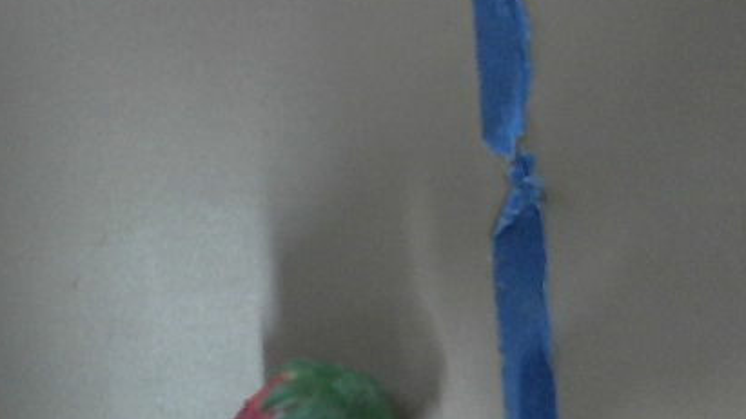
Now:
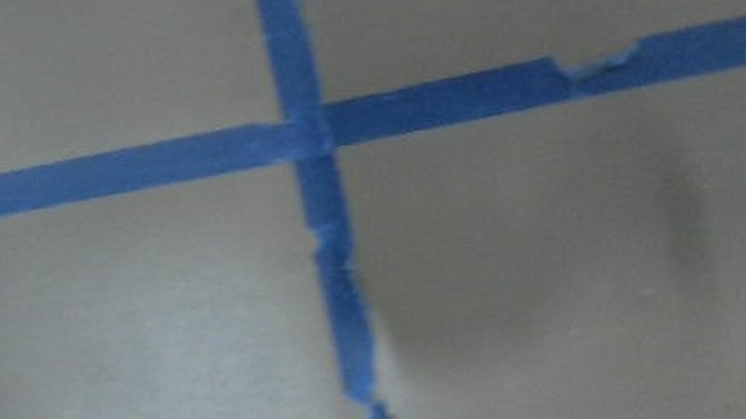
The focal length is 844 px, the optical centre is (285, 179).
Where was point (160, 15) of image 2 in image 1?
out of view
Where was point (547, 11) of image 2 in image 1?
out of view
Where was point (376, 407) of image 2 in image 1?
[520, 159]
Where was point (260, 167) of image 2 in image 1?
out of view
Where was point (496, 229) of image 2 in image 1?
out of view
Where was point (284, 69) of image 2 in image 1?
out of view
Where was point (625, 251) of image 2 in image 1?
out of view
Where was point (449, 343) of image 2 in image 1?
[632, 82]
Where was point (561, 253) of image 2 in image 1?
out of view
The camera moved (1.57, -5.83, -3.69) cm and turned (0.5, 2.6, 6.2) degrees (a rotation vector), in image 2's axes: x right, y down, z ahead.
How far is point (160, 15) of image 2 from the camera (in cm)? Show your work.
Same point in image 1: out of view, so can't triangulate
Depth by eye ~ 18.8 cm
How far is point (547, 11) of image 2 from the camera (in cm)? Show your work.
Same point in image 1: out of view, so can't triangulate
Depth by eye ~ 17.4 cm
